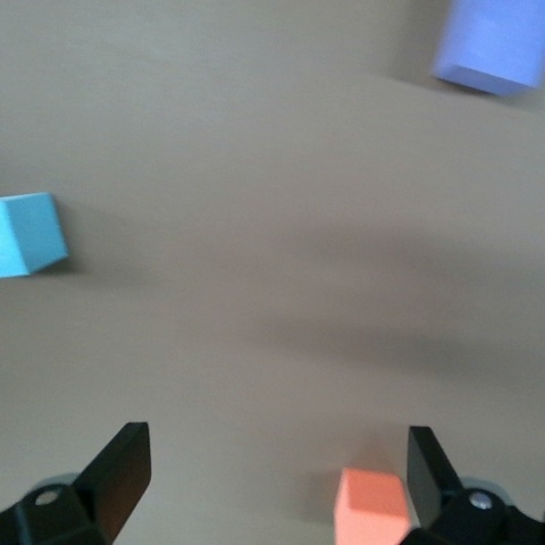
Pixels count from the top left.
Between the blue block at 2,237 and the orange block at 370,508, which would min() with key set to pixel x return, the orange block at 370,508 or the blue block at 2,237? the blue block
To get the orange block at 370,508 sliding away from the blue block at 2,237, which side of it do I hit, right or left, camera view? left
Calling sorted(objects, key=lambda o: o.y) on pixel coordinates with y pointing down, which is first, the orange block at 370,508 or the blue block at 2,237? the blue block
